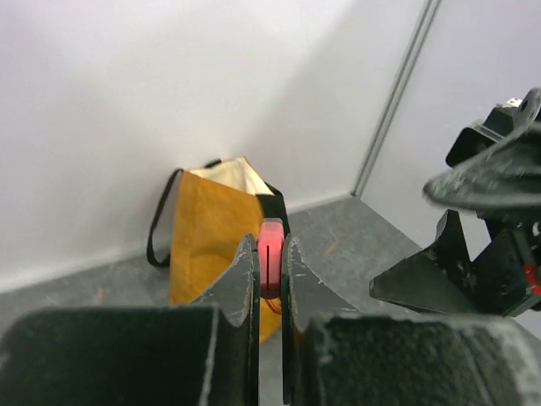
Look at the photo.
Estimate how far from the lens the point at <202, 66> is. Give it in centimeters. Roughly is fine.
60 cm

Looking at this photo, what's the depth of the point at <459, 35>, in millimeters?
787 mm

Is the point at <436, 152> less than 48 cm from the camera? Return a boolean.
false

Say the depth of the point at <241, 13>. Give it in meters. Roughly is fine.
0.59 m

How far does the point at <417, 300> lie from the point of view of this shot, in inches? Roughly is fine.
9 in

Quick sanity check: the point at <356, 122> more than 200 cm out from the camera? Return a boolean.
false

